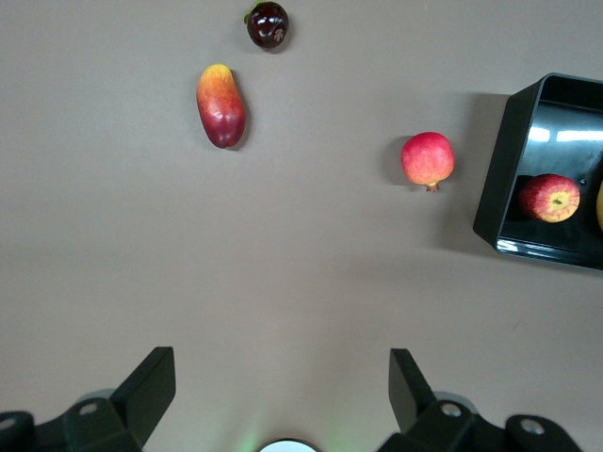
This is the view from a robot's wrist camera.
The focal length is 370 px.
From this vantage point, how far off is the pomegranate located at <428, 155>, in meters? 0.515 m
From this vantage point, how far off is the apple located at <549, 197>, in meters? 0.523 m
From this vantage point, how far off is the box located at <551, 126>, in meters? 0.566 m
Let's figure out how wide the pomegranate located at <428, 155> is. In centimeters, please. 7.7 cm
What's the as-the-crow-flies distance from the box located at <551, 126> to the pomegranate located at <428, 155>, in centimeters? 22.5 cm
